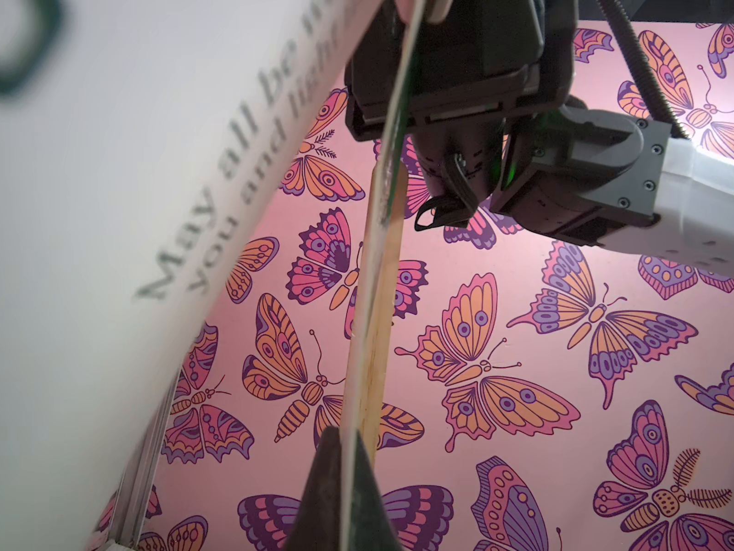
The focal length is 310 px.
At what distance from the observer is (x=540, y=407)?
0.482 meters

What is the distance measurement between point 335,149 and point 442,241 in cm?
24.8

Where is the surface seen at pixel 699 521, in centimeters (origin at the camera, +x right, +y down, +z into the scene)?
(43.9, 30.5, 45.4)

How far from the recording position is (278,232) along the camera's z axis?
543 millimetres

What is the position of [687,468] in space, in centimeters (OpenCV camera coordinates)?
(43.6, 24.6, 46.5)

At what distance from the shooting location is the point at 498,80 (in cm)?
12.3

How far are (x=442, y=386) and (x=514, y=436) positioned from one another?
0.387 ft

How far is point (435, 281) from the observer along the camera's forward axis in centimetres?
51.9

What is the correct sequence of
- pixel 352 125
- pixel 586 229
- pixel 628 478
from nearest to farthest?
1. pixel 352 125
2. pixel 586 229
3. pixel 628 478

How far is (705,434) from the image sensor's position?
0.470 metres

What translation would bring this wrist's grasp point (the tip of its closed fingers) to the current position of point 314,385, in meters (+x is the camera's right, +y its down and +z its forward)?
(-0.080, 0.117, 0.404)

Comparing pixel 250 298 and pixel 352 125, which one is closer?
pixel 352 125

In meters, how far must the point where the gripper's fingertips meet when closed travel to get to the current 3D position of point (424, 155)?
0.146

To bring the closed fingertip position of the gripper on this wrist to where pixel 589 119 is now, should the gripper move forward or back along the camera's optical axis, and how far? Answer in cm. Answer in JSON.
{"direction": "forward", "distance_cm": 8.3}

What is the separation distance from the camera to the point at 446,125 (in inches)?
5.77

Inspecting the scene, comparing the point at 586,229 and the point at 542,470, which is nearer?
the point at 586,229

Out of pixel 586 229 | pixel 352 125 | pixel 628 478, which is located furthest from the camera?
pixel 628 478

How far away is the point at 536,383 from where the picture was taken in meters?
0.488

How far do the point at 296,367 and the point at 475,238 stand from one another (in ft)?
1.170

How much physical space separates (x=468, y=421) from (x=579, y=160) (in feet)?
1.322

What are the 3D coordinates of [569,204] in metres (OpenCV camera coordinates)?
(0.123, -0.041, 0.199)

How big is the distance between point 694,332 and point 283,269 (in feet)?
2.067

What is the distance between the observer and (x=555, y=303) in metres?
0.505

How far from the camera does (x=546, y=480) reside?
0.467 metres

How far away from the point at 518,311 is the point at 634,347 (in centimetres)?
16.5

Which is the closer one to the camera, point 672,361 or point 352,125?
point 352,125

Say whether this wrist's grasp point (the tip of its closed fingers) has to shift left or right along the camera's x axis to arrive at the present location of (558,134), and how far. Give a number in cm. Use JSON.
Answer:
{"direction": "right", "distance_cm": 11.5}
